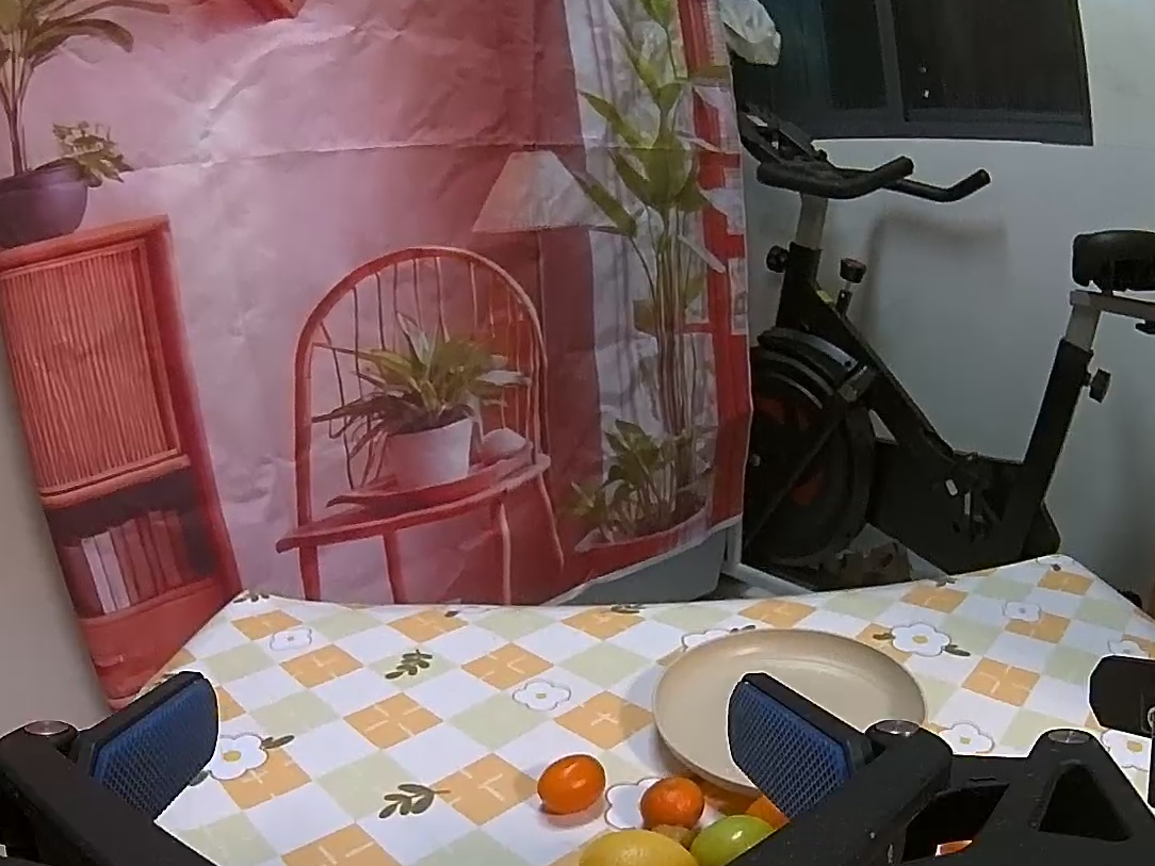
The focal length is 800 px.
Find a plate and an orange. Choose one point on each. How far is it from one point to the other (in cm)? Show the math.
Plate: at (849, 679), depth ~ 54.7 cm
Orange: at (571, 785), depth ~ 46.1 cm
Gap in the image plane ~ 22.9 cm
Depth gap = 54.7 - 46.1 = 8.6 cm
Total distance = sqrt(gap in the image plane**2 + depth gap**2) = sqrt(22.9**2 + 8.6**2) = 24.5 cm
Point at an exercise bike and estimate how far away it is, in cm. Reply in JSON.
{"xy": [844, 448], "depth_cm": 144.3}
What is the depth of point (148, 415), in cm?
89.1
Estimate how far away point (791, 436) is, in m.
1.530
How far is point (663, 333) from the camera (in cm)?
134.9
